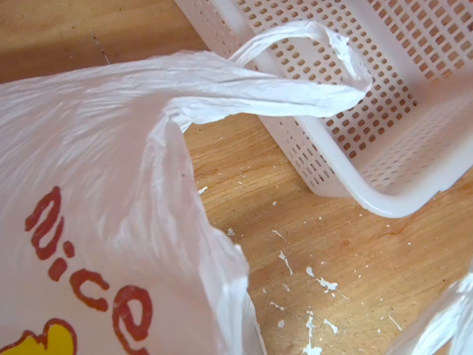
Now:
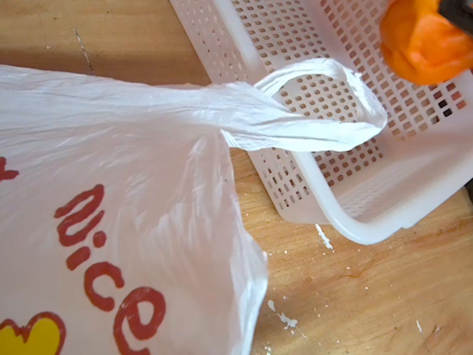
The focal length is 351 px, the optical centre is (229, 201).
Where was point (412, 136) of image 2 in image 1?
[447, 77]
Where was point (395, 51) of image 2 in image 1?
moved
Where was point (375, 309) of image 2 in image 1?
[420, 264]
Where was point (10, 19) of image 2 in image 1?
[34, 36]
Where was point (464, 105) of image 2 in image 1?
out of view
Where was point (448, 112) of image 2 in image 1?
out of view
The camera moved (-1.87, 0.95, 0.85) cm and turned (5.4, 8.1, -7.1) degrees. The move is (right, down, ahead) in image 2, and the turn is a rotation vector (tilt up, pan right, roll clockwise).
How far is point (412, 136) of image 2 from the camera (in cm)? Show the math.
In image 1: (447, 77)
Lens distortion: small, but non-square pixels can throw off triangulation
Estimated depth ≈ 41.0 cm
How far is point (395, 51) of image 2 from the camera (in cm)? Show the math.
In image 1: it moved, so can't triangulate
Estimated depth ≈ 24.2 cm
